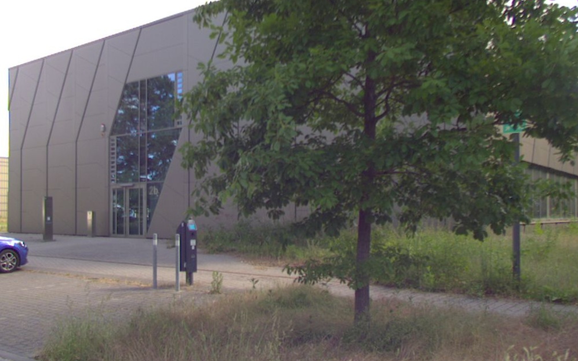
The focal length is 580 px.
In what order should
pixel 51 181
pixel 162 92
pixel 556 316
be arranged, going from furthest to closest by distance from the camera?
1. pixel 162 92
2. pixel 51 181
3. pixel 556 316

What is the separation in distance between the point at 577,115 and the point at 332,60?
227 centimetres

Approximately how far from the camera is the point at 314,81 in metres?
5.07

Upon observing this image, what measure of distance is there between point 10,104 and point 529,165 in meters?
32.9

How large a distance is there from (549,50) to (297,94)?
6.80ft

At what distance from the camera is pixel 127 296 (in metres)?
10.7

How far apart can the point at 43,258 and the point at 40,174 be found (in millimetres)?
14948

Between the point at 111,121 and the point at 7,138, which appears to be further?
the point at 7,138

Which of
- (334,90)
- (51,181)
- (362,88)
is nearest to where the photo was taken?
(334,90)

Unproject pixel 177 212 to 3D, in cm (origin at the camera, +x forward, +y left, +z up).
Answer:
(2516, 493, -137)

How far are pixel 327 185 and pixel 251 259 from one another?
11175 mm

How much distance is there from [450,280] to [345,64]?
701 centimetres

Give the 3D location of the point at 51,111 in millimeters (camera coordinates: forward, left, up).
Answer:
(30866, 13178, 3767)

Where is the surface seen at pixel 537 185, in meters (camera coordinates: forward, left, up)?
(7.35, -2.89, -0.07)

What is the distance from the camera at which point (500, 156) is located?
5395 millimetres

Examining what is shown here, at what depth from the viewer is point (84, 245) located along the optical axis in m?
23.5

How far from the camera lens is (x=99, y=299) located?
10155 mm

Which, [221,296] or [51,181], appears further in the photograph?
[51,181]

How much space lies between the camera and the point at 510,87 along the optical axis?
17.7ft

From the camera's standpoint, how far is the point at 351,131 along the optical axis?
744 cm

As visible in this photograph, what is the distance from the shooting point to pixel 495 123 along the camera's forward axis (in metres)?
5.39

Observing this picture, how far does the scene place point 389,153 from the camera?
554 centimetres

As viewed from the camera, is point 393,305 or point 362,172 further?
point 393,305
